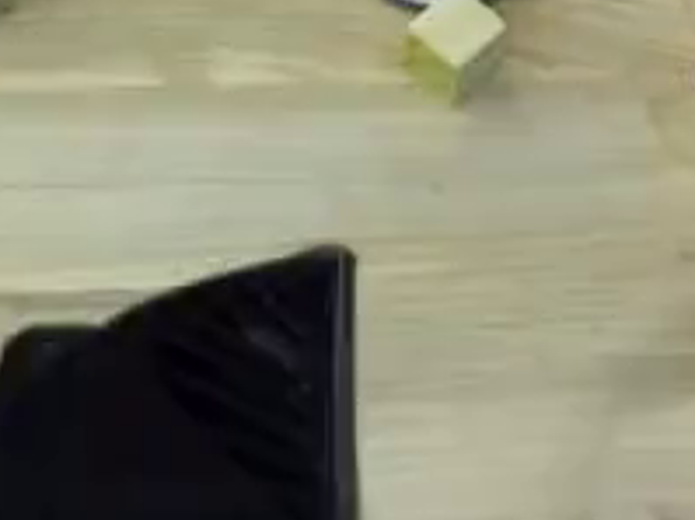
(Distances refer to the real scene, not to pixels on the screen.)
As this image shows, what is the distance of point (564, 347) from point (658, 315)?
39 millimetres

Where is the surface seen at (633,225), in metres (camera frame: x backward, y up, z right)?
(-0.503, 0.014, 0.114)

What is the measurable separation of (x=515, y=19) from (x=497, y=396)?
0.566 ft

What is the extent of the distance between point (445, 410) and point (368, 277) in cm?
6.0

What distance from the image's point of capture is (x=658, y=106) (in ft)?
1.726

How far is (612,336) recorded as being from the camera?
1.584 feet

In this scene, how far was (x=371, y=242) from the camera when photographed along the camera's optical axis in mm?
503

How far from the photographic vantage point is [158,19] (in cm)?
55.2

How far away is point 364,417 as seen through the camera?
471 millimetres

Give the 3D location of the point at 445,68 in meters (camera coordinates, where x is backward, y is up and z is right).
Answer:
(-0.507, 0.077, 0.039)

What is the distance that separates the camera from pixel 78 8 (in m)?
0.556

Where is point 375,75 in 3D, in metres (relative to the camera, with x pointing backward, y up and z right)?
(-0.537, 0.079, 0.012)

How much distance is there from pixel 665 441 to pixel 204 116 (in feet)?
0.738

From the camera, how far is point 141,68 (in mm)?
542

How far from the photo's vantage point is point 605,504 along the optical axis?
1.495ft

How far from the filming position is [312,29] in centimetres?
54.8
